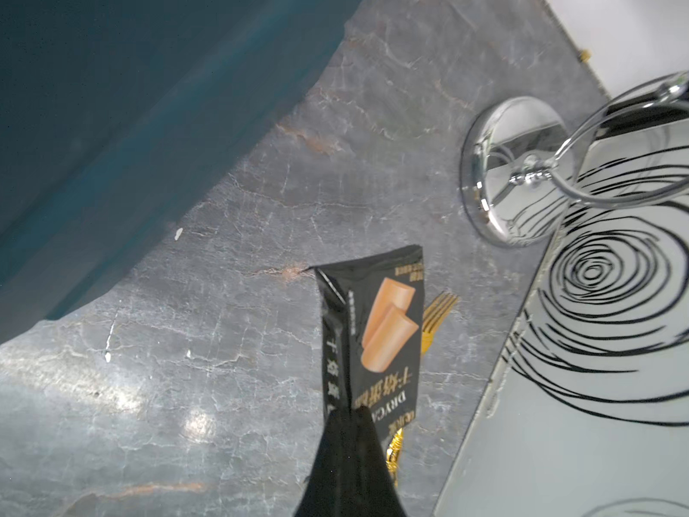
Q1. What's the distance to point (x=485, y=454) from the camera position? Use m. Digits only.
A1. 0.353

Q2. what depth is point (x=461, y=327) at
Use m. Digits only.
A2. 0.307

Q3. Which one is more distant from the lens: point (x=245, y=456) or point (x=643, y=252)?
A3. point (x=643, y=252)

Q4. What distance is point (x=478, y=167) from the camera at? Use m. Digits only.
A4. 0.283

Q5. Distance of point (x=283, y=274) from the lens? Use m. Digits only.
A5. 0.237

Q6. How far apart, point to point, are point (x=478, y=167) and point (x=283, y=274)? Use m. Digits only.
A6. 0.210

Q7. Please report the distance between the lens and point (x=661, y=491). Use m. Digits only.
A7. 0.233

